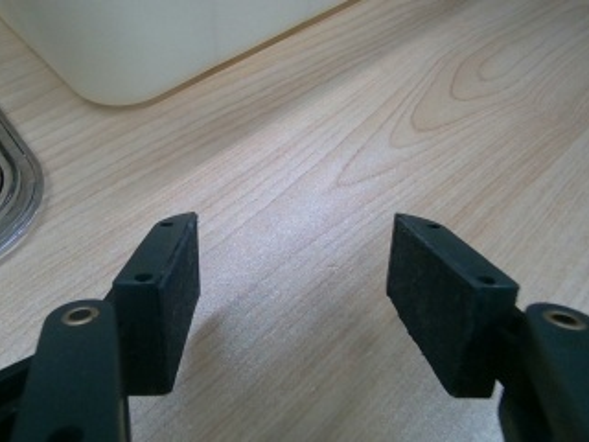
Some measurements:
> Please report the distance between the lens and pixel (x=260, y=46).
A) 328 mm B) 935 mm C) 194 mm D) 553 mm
C
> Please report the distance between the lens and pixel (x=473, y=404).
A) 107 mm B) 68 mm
A
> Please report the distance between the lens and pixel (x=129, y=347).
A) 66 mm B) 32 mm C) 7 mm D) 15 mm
A
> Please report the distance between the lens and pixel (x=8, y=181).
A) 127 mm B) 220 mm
A
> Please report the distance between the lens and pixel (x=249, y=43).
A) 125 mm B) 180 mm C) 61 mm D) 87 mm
B
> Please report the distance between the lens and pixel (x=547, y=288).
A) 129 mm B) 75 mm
A
